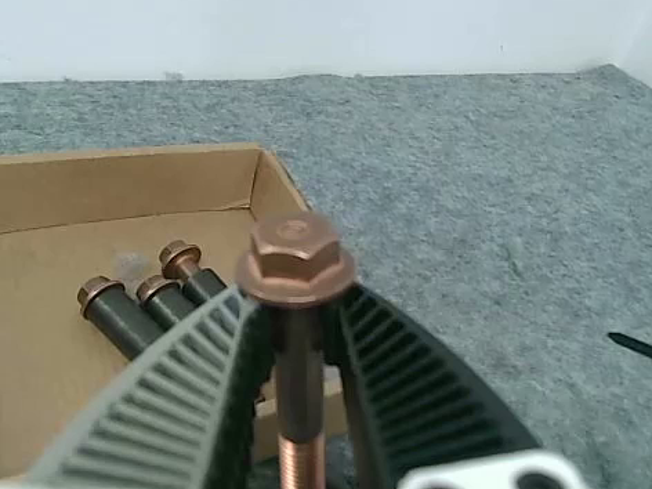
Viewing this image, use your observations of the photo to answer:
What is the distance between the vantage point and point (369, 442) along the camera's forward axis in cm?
8.9

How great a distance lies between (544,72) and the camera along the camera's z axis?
0.664 meters

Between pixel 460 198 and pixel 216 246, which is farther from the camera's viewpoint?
pixel 460 198

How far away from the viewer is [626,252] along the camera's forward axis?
0.433 meters

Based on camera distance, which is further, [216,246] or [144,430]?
[216,246]

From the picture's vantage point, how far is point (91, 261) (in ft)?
1.014

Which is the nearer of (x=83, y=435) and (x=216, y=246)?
(x=83, y=435)

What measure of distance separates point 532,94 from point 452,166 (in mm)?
215

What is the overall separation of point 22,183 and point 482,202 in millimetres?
294

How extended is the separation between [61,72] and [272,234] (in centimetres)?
37.4

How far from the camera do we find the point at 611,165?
53.9 cm

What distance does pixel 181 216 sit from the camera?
345 millimetres

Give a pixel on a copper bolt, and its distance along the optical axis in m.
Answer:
(300,265), 0.107 m

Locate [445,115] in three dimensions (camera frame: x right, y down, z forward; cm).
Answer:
(10.6, -11.5, 54.4)

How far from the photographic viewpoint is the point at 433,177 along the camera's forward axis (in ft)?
1.492

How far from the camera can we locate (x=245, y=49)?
0.483 metres

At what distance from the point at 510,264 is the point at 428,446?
322mm

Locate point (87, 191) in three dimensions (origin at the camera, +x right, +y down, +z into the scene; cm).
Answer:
(-11.8, -2.7, 31.3)
